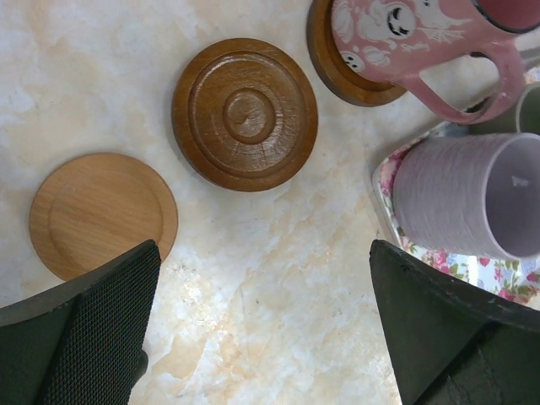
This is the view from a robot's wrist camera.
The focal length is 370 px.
Only counting the approach direction, the half-hidden coaster at (x=102, y=208) is forward of the fingertip plane by 0.068 meters.
To reach the half-hidden coaster at (x=102, y=208), the hand has to go left.
